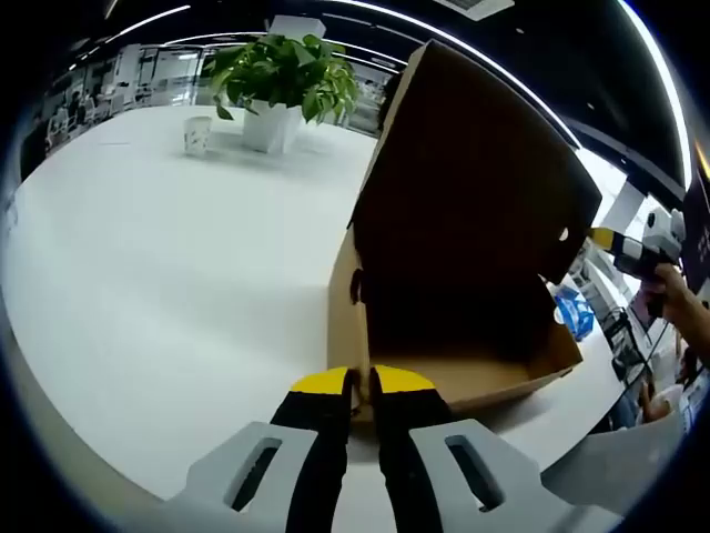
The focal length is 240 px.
1. What depth would a depth sensor at the camera report for the brown cardboard shoe box seen at (466, 333)?
~9.9 in.
2. How far into the scene is the paper cup seen at (196, 136), counting from the camera?
~13.7 in.
3. Can you tell me which is farther away, the potted green plant seen at (283, 78) or the white table seen at (166, 278)?
The potted green plant.
4. Nearer to camera: the spot at pixel (465, 84), or the spot at pixel (517, 248)?
The spot at pixel (465, 84).
5. What is the depth value of the spot at pixel (336, 108)?
~19.1 in.
